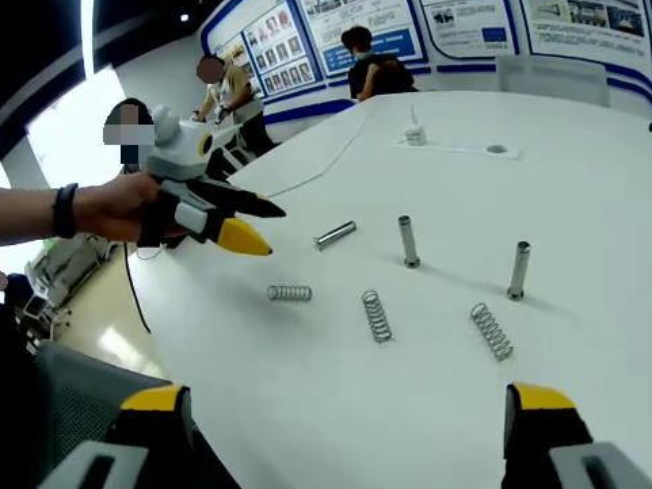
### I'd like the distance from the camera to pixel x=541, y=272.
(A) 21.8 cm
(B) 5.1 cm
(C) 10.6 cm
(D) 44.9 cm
(A)

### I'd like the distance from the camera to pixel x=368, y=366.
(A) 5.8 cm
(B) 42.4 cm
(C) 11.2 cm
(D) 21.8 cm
(D)

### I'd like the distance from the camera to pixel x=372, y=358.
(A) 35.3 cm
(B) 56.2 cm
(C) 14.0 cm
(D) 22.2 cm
(D)

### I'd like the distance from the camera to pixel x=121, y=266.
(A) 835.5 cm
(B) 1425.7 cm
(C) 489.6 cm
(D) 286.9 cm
(D)

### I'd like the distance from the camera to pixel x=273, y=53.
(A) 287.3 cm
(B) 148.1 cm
(A)

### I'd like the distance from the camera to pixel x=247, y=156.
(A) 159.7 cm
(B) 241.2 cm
(B)

